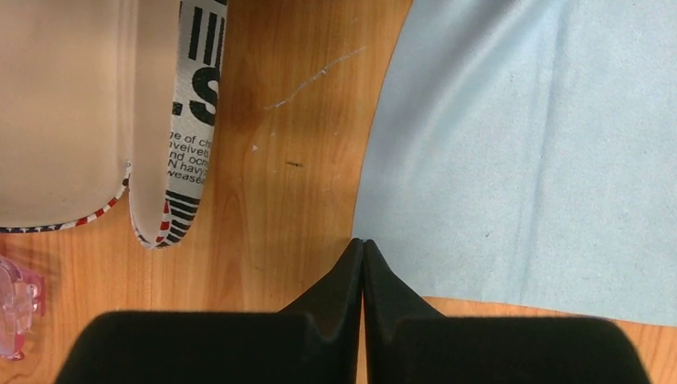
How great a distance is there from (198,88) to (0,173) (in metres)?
0.085

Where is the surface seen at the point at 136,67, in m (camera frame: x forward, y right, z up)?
(0.157, -0.078, 0.048)

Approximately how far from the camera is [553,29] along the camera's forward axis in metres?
0.137

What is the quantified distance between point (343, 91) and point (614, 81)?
3.87 inches

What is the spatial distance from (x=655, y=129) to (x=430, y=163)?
8.1 cm

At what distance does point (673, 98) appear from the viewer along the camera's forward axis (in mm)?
132

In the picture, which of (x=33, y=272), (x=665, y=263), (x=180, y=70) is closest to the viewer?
(x=180, y=70)

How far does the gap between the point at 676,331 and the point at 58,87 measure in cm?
24.8

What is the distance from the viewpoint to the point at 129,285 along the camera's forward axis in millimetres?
169

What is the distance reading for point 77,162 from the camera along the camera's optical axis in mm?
155

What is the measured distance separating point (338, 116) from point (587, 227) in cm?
10.2

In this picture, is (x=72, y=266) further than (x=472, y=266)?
Yes

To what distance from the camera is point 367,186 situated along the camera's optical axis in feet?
0.496

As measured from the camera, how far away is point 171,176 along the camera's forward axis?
0.108m

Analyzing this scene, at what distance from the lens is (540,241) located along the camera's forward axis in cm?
14.3

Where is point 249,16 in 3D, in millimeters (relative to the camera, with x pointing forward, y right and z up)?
(153, -34, 68)

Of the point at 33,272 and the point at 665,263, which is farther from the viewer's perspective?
the point at 33,272

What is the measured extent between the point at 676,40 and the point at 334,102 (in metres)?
0.124

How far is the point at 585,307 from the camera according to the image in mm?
142

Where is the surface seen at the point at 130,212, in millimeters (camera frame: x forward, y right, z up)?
(150, -77, -8)

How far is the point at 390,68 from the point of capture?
0.146 meters

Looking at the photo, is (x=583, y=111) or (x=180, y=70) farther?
(x=583, y=111)

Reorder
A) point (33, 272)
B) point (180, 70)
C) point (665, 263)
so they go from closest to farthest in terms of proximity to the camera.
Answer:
point (180, 70)
point (665, 263)
point (33, 272)
